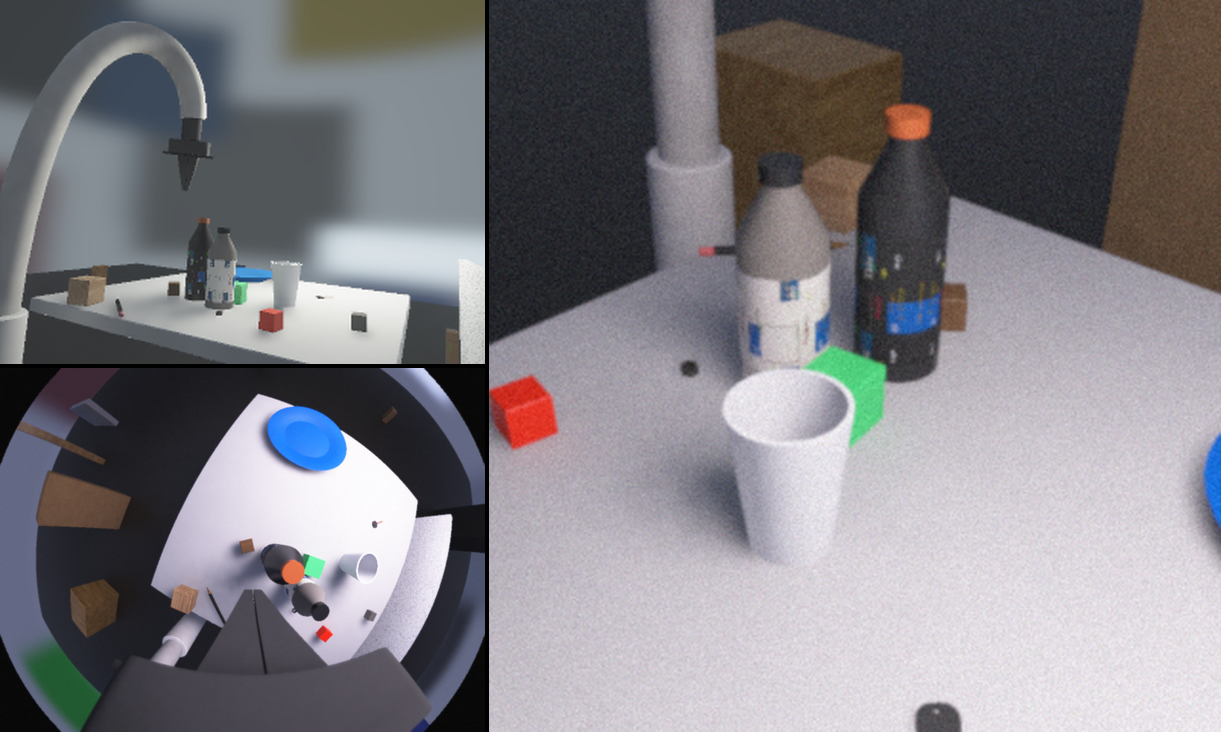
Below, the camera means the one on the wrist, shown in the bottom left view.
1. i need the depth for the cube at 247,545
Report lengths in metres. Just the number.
0.366
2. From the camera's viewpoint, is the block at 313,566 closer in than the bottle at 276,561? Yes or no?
no
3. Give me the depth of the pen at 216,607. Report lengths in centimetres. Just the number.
40.2
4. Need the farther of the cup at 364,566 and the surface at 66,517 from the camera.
surface at 66,517
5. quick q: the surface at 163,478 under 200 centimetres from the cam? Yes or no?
yes
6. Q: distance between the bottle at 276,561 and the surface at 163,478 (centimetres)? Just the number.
122.1
